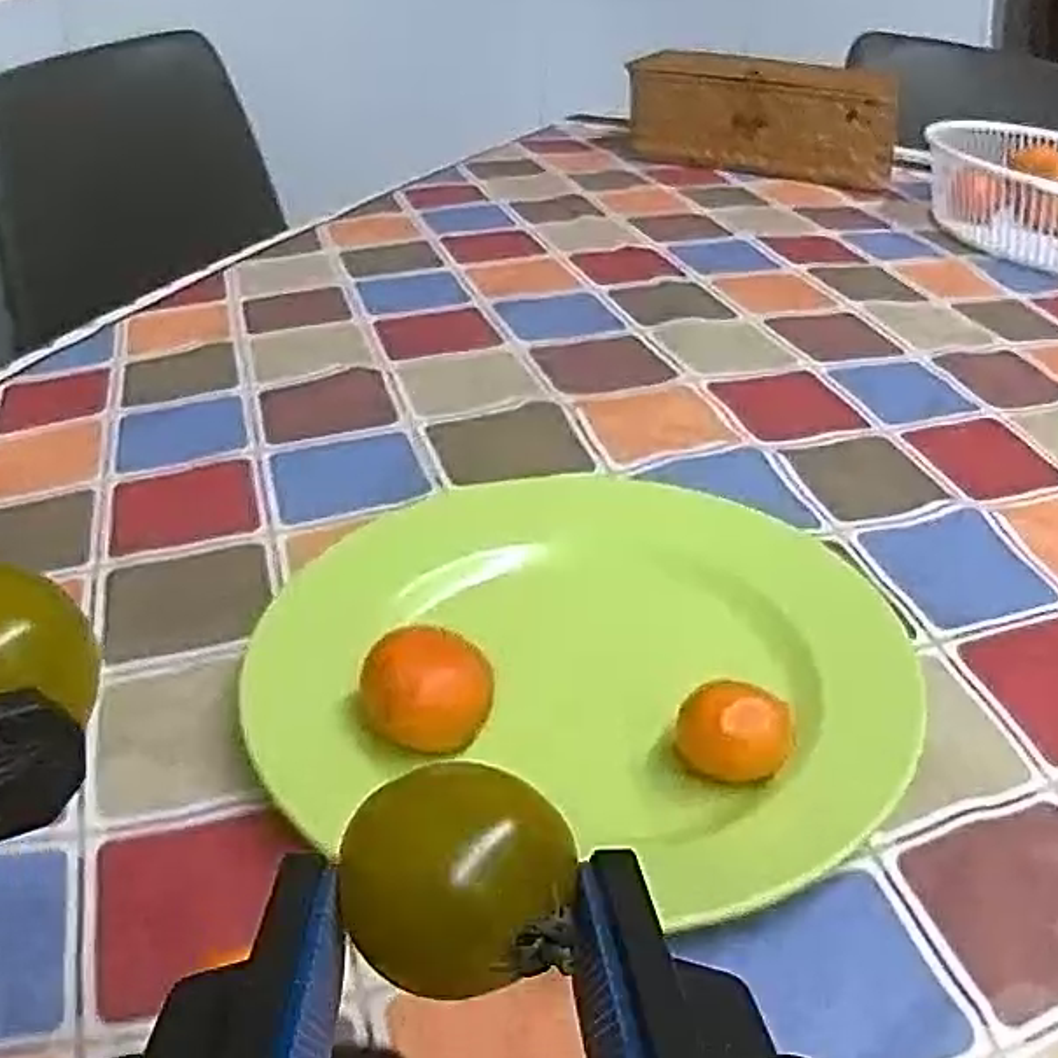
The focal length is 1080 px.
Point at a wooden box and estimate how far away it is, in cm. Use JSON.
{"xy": [707, 109], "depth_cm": 92.0}
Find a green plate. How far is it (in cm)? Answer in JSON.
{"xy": [600, 597], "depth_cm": 39.2}
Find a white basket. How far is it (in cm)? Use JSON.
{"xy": [1057, 226], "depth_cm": 68.0}
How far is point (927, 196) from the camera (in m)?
0.872
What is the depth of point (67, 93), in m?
1.056
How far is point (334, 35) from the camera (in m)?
1.458
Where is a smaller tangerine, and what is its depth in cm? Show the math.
Position in the image: (737, 731)
Edges: (676, 718), (792, 747)
Apparent size = √((792 - 676)² + (747 - 718)²) = 120 px
Physical size ≈ 3.5 cm
Depth = focal length · physical size / apparent size = 1080 · 3.5 / 120 = 31.5 cm
